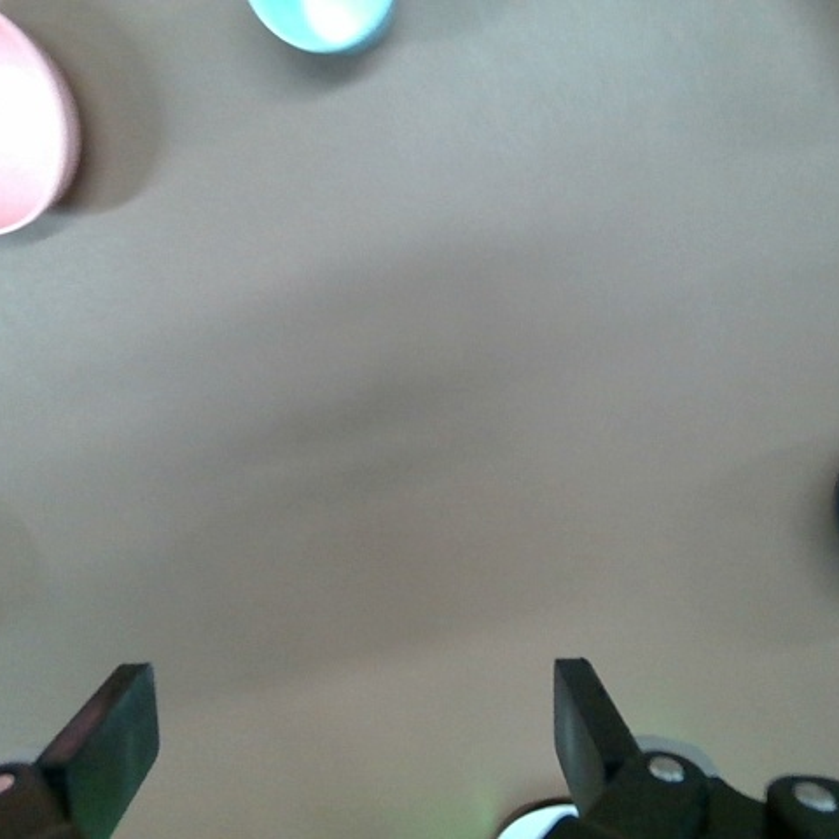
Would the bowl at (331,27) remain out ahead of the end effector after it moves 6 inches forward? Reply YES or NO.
YES
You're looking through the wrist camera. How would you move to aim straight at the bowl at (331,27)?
1.1 inches left, 10.2 inches up
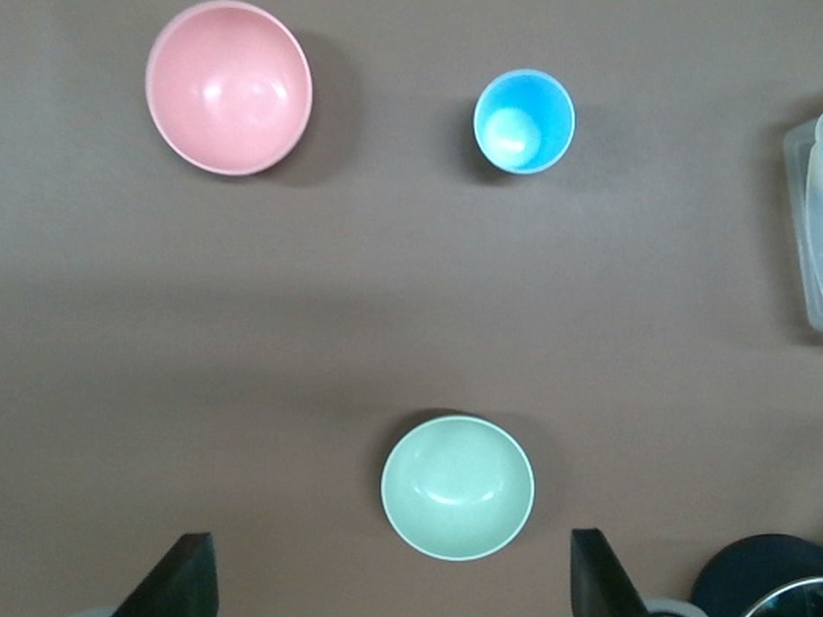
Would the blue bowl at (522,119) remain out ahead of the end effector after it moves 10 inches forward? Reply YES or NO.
YES
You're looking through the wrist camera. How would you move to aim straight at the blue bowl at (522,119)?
3.5 inches right, 7.3 inches up
